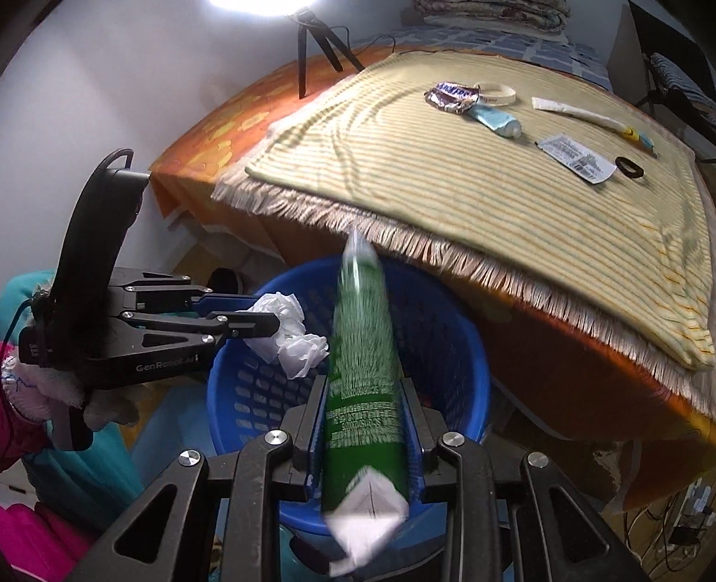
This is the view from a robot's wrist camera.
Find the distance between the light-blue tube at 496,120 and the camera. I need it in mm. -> 245 millimetres
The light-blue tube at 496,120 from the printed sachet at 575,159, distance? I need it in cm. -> 9.5 centimetres
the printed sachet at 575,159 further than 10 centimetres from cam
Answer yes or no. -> yes
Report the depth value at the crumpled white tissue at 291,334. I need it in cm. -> 21.2 centimetres
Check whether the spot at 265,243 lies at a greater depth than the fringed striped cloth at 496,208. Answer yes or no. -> yes
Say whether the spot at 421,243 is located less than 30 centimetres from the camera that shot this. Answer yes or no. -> yes
